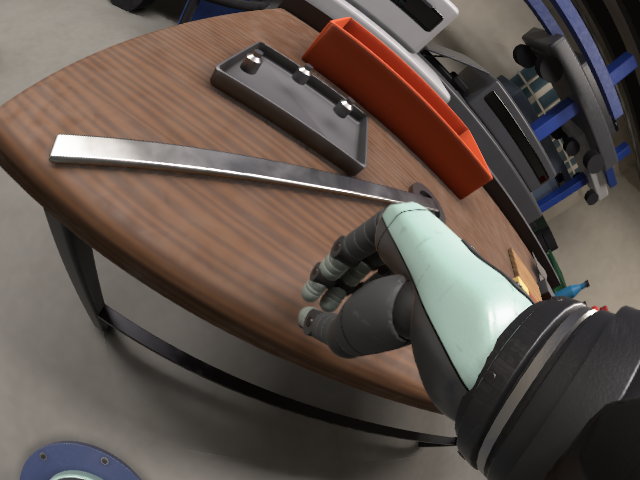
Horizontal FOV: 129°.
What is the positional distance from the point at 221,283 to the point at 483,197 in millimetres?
909

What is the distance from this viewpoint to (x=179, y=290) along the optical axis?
0.594ft

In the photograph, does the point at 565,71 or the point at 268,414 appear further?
the point at 565,71

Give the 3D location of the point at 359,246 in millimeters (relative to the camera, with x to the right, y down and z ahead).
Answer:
(22, 4, 158)

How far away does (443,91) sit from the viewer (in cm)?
175.2

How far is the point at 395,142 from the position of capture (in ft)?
1.73

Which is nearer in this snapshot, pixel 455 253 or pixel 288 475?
pixel 455 253

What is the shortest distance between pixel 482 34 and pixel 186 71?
5.72 meters

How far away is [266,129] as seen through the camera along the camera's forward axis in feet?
0.98

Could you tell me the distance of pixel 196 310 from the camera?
196 millimetres

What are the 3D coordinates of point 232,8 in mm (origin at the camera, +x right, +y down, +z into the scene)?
(-550, -1454, 1310)

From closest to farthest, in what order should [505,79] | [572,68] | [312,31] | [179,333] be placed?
[312,31] → [179,333] → [572,68] → [505,79]

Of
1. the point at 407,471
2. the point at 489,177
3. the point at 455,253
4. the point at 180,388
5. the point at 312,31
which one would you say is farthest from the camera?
the point at 407,471

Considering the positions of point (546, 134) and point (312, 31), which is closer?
point (312, 31)

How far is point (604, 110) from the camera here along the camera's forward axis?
2.12 metres

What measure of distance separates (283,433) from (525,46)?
476.3cm

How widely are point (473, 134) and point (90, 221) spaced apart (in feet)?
10.71

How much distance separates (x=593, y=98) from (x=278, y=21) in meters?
4.09

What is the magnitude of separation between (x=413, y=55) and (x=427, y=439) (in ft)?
8.11

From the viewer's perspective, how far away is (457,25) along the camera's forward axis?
3.62 meters

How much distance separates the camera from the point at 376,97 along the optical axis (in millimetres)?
493

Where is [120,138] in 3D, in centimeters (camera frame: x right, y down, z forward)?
(-15.6, -7.9, 17.5)

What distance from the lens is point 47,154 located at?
0.445 feet
